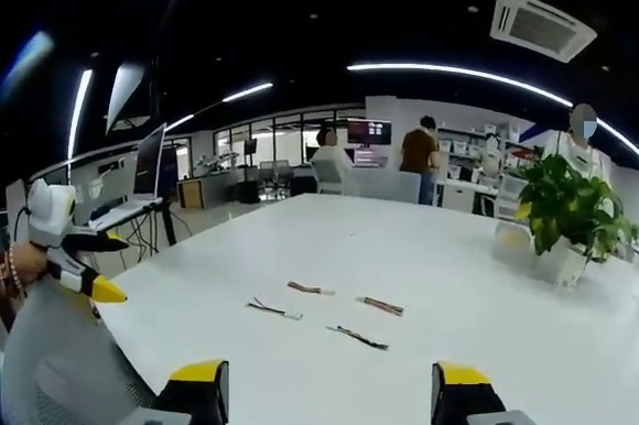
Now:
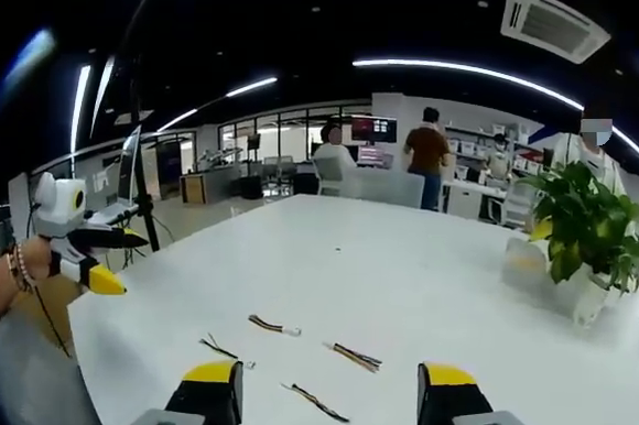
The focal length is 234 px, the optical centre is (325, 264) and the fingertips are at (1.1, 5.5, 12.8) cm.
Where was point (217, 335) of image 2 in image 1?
[261, 298]
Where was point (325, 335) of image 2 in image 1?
[355, 291]
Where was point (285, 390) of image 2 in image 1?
[331, 331]
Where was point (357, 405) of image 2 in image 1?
[391, 337]
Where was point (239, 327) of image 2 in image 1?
[281, 291]
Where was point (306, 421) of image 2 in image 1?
[351, 352]
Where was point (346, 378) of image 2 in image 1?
[379, 319]
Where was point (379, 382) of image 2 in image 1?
[405, 323]
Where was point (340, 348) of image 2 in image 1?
[370, 300]
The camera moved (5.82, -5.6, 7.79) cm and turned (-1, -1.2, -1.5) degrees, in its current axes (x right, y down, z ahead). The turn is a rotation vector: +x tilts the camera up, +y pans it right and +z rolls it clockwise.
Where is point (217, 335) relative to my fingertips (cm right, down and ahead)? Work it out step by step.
Match in image 1: (261, 298)
Lens distortion: too large to triangulate
Depth by eye ≈ 30.8 cm
Right of the camera ≈ -16.0 cm
Down from the camera ≈ 10.5 cm
From the fingertips = (right, down, depth) - fingertips = (-16.0, 10.5, 30.8) - (1.1, 5.5, 12.8) = (-17.1, 5.0, 18.0) cm
Would closing now pinch that exact spot? no
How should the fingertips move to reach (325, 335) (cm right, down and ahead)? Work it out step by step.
Match in image 1: (355, 291)
Lens distortion: small
With the camera's turn undone = (355, 291) rotated by (1, 1.2, 1.5) degrees = (359, 288)
Disparity in y = 288 - 335 = -47 px
Pixels from centre = 288 - 264 = 24 px
Depth = (focal length · move down - pixels from centre · move ahead) / disparity = (234 · (-5.6) - 24 · 7.79) / (-47) = (-1310.4 - 186.96) / (-47) = -1497.36 / (-47) = 31.9 cm
Right of the camera ≈ 0.0 cm
Down from the camera ≈ 10.0 cm
From the fingertips = (right, down, depth) - fingertips = (0.0, 10.0, 31.9) - (1.1, 5.5, 12.8) = (-1.1, 4.5, 19.1) cm
Would closing now pinch that exact spot? no
